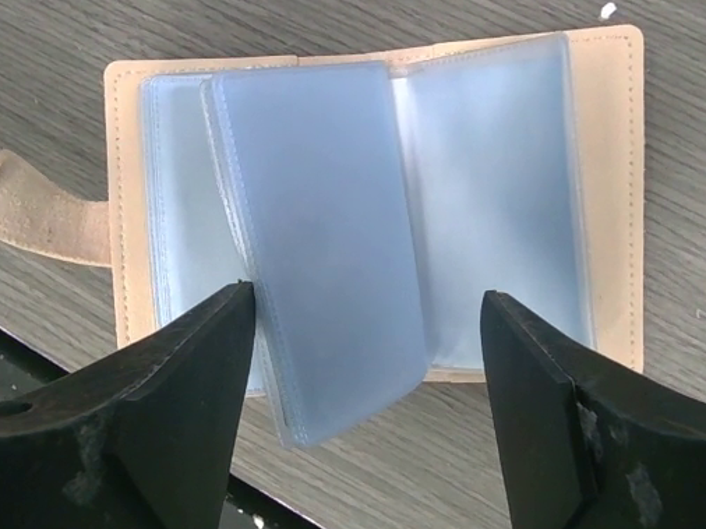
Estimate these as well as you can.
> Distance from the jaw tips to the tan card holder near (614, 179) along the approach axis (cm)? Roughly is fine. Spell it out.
Four centimetres
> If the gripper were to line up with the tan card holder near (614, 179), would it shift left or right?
Right
